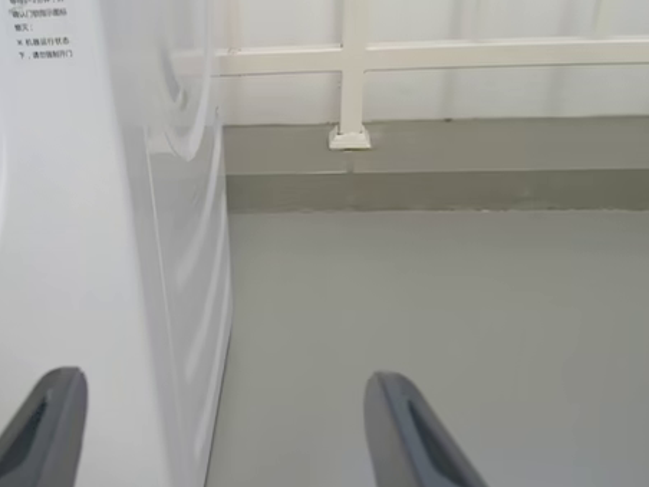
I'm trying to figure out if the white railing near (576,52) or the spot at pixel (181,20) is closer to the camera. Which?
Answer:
The spot at pixel (181,20).
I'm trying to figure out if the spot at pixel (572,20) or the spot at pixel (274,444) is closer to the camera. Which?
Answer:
The spot at pixel (274,444).
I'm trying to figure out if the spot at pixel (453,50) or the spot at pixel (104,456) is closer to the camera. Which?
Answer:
The spot at pixel (104,456).
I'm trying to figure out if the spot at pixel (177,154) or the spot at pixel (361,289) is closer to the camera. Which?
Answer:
The spot at pixel (177,154).
